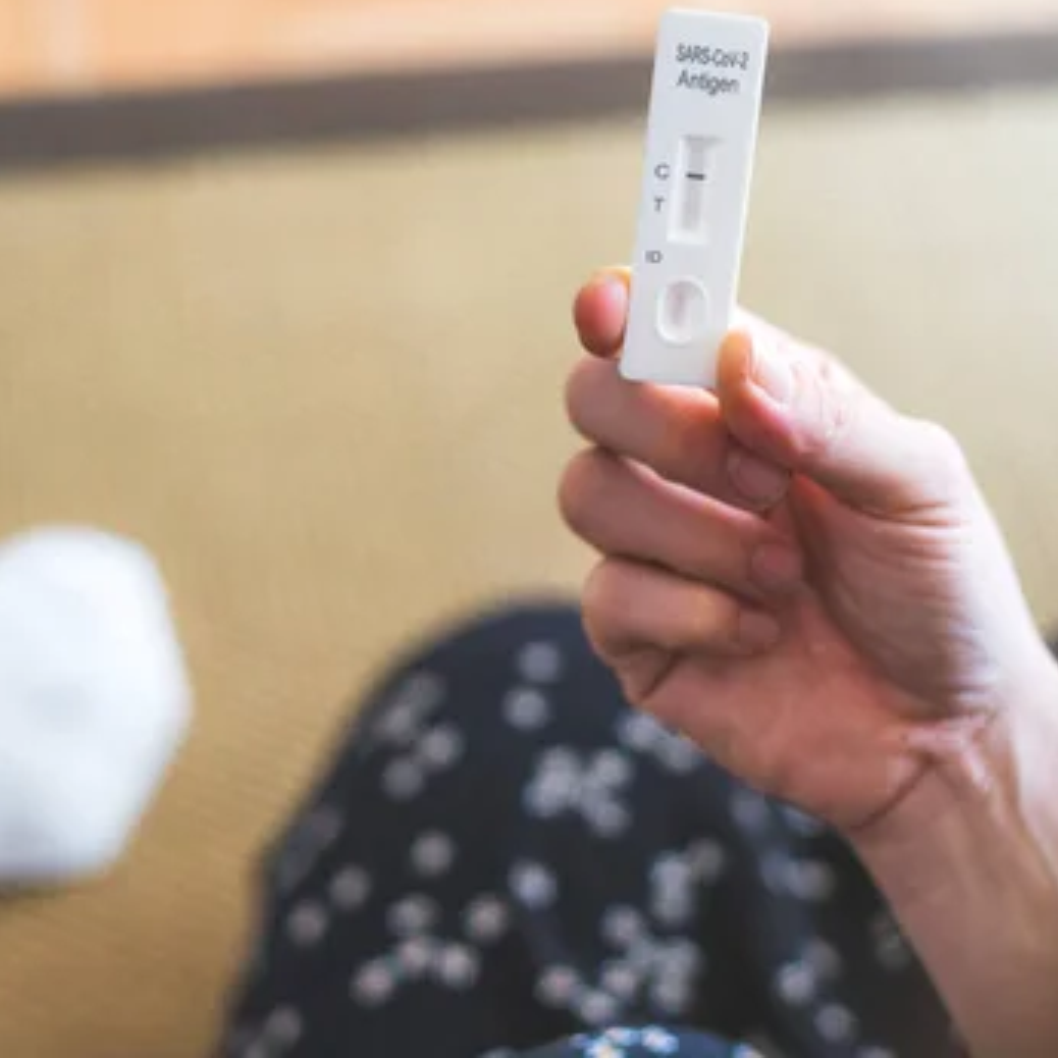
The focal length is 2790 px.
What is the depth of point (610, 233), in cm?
111.4
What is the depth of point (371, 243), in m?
1.116
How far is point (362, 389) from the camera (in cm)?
106.9
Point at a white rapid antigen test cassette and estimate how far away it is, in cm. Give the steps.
Pixel: (692, 194)
Edge pixels: (671, 380), (717, 13)
Size in the image = √((717 - 671)² + (380 - 13)²) = 370 px
Actual size ≈ 7.7 cm
Distance = focal length × actual size / size in the image = 2790 × 7.7 / 370 = 58.1 cm
